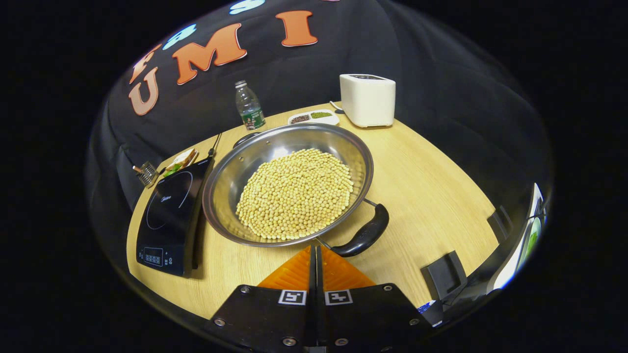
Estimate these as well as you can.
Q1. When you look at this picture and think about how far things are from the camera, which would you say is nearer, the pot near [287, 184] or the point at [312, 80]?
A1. The pot near [287, 184]

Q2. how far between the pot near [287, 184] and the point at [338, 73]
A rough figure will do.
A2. 26 in

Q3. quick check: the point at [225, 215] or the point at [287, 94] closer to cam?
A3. The point at [225, 215]

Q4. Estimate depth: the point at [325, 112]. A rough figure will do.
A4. 20 in

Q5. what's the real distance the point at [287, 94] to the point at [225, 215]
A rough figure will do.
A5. 25 in

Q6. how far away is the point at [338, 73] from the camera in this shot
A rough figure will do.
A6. 22 in

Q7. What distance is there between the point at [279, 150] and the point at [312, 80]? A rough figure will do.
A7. 20 in

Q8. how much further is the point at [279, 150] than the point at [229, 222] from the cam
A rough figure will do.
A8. 4 in

